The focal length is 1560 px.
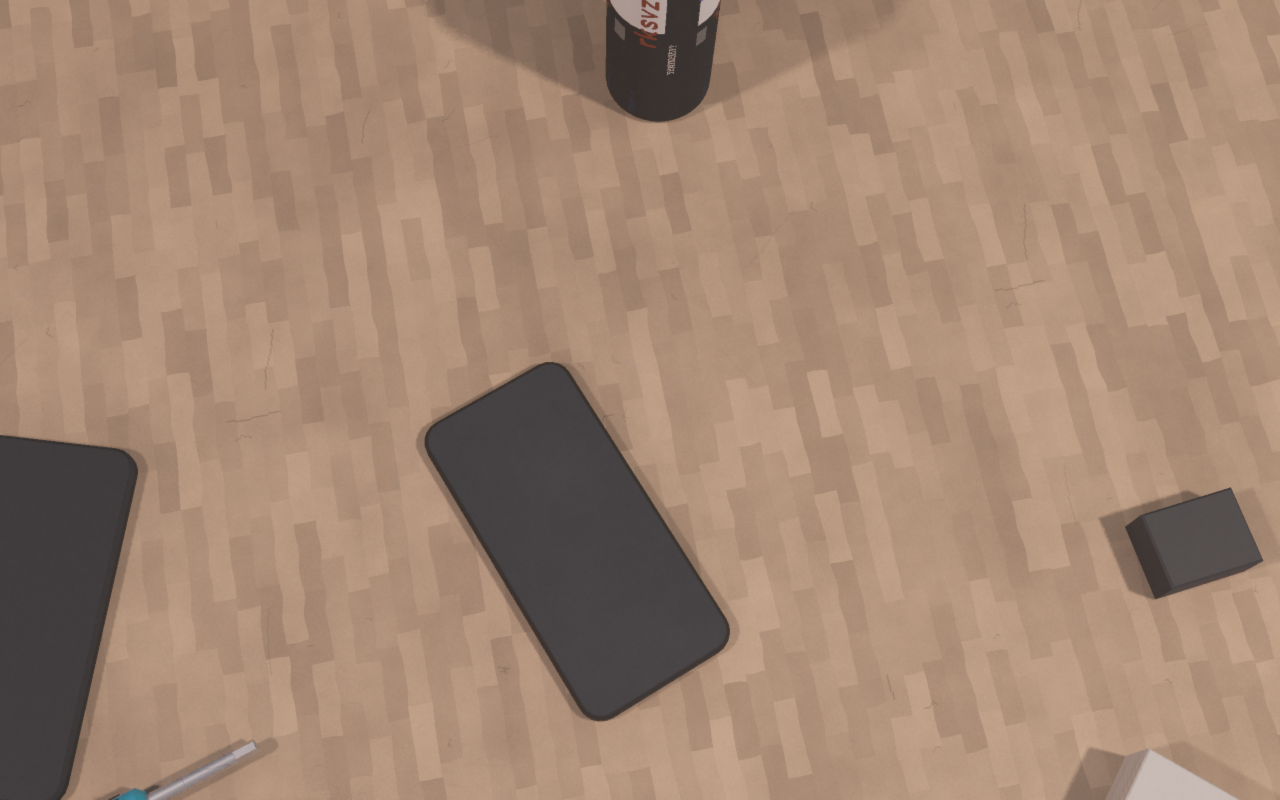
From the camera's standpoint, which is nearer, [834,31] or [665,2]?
[665,2]

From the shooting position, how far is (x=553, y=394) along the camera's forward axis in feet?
2.40

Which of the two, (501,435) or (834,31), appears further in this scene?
(834,31)

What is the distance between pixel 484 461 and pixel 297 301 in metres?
0.12

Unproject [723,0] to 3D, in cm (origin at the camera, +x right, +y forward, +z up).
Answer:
(4.3, 81.1, 20.7)

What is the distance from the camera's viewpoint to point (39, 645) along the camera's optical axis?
68.7 cm

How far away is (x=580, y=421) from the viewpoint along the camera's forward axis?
2.385 feet

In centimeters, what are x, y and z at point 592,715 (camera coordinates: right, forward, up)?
(-2.1, 68.5, -13.8)

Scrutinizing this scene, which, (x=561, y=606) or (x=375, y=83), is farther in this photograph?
(x=375, y=83)

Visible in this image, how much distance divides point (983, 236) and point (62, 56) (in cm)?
47.1

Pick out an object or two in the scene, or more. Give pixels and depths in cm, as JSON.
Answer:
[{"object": "phone", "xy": [577, 541], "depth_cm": 70.9}]

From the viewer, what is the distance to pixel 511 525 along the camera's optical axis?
71.0cm

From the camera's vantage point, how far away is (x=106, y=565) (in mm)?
699

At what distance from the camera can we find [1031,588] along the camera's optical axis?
0.72 metres

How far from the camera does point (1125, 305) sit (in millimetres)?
762

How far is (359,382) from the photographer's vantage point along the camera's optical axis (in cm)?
73.9

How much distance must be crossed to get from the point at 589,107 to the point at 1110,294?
0.27 m

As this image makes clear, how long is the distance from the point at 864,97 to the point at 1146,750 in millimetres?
345
